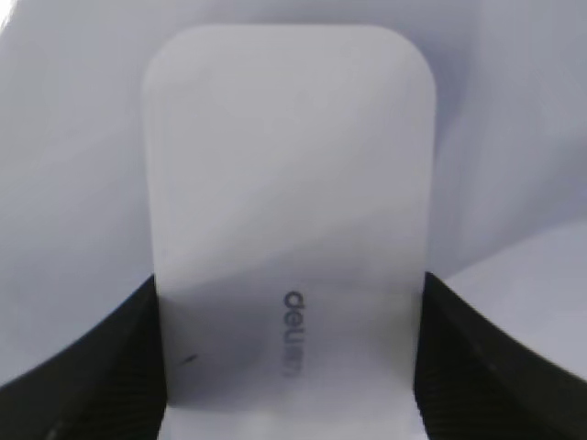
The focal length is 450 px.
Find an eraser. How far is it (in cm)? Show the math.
Location: (289, 230)
Endpoints: (151, 232), (426, 232)
Apparent span = 426 - 151 = 275 px
Actual span ≈ 6.0 cm
Distance from the camera = focal length · actual span / apparent span = 450 · 6.0 / 275 = 9.8 cm
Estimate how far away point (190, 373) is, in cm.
10.8
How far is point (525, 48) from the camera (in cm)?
12.6
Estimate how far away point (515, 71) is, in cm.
12.8
